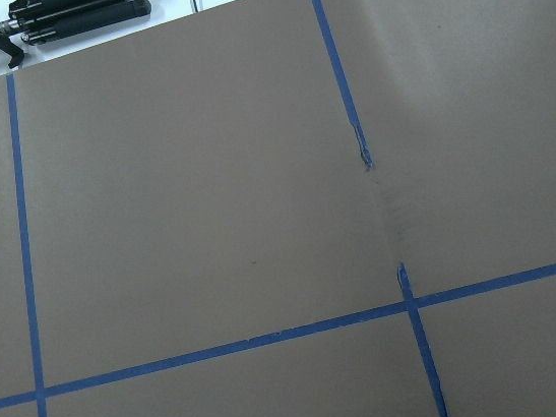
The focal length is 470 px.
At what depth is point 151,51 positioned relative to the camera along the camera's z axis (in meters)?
0.58

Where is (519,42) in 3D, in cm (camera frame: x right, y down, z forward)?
(26.1, -18.0, 51.8)

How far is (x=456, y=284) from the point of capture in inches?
18.44

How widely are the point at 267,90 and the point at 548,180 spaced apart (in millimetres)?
310

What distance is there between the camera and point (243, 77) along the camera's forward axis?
1.822ft

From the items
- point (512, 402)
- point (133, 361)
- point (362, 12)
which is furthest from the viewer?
point (362, 12)

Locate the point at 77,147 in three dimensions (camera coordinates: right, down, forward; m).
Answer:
(-0.241, -0.073, 0.564)

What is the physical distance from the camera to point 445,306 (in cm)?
46.5

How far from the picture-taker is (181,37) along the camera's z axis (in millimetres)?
581

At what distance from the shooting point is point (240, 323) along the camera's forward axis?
488 millimetres

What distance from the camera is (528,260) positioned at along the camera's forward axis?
1.524 ft

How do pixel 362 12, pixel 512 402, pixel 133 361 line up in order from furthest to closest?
1. pixel 362 12
2. pixel 133 361
3. pixel 512 402

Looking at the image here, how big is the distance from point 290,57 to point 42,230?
353 millimetres

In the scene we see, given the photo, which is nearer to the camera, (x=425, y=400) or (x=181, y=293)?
(x=425, y=400)

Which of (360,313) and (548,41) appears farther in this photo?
(548,41)

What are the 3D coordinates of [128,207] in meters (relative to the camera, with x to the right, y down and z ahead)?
(-0.171, -0.001, 0.536)

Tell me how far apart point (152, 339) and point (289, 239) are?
179mm

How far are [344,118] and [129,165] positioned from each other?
25.2 centimetres

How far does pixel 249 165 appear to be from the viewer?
52.8cm

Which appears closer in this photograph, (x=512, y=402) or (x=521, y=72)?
(x=512, y=402)

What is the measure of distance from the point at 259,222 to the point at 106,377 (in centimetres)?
23.1

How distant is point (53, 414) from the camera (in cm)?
49.2

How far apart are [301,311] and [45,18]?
57.8 centimetres
